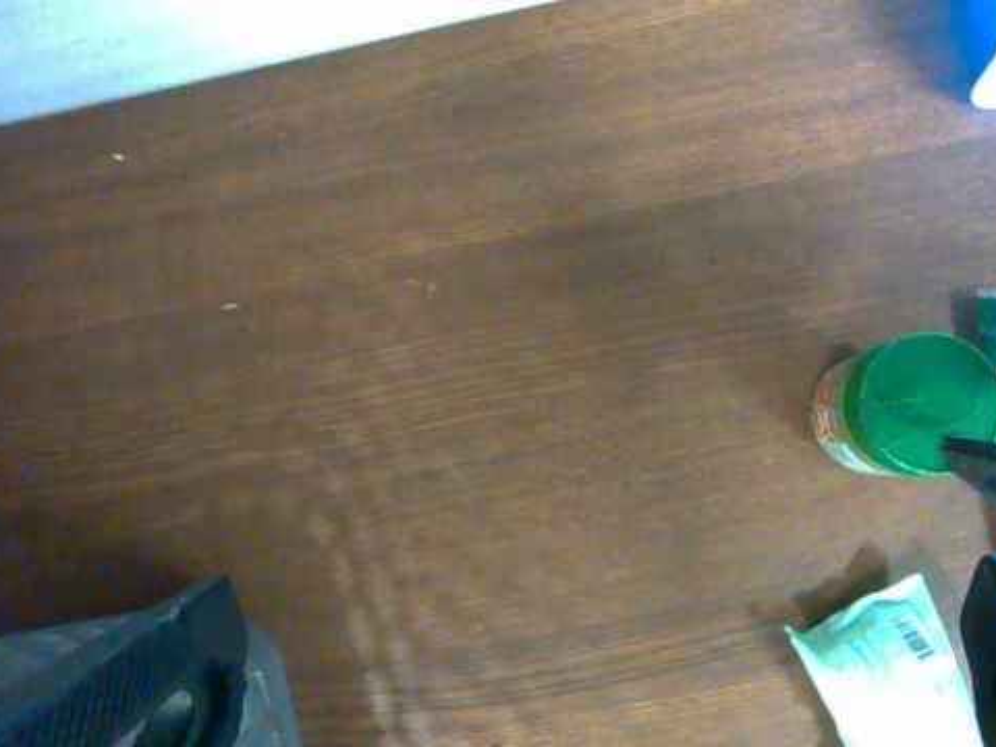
- the pale green printed packet seen at column 878, row 652 horizontal side vs hand: Right
- approach-axis distance from the jaw tips to the pale green printed packet seen at column 878, row 652: 172 mm
